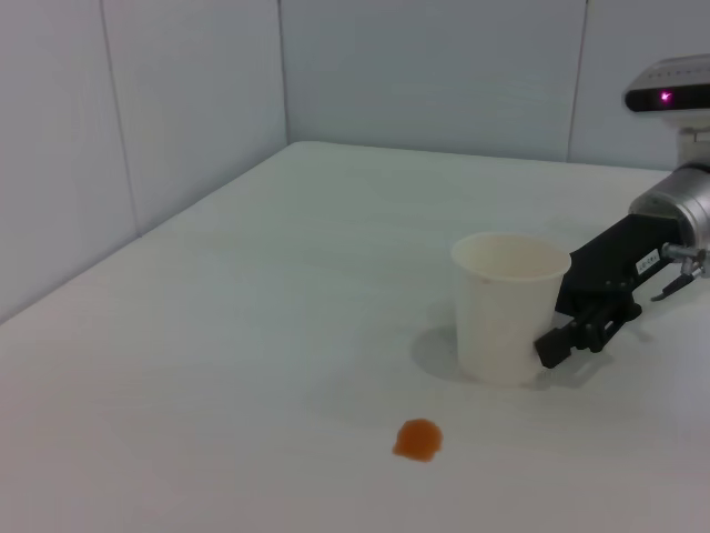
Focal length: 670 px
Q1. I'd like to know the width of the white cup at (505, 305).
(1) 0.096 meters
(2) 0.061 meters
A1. 2

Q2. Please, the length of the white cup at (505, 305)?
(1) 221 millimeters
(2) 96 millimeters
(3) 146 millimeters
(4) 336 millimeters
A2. 2

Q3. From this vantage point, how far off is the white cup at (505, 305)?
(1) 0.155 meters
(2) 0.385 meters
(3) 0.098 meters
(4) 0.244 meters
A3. 2

